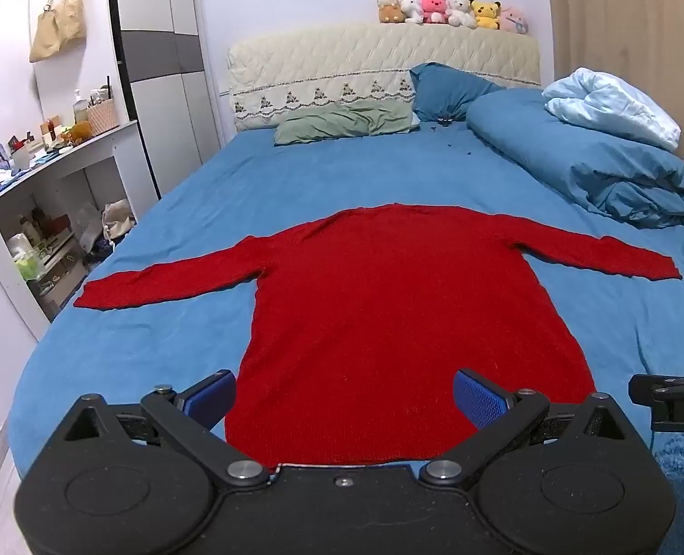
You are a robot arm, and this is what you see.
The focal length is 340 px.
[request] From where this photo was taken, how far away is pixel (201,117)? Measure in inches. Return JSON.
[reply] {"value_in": 64.7}
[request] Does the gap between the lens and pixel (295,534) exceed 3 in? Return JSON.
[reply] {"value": false}
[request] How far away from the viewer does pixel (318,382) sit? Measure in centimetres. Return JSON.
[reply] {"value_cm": 36.9}
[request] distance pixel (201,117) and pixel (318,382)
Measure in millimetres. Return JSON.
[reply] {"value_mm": 1817}
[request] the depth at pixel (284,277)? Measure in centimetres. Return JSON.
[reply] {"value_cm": 54.4}
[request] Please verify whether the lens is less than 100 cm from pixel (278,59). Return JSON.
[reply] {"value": false}
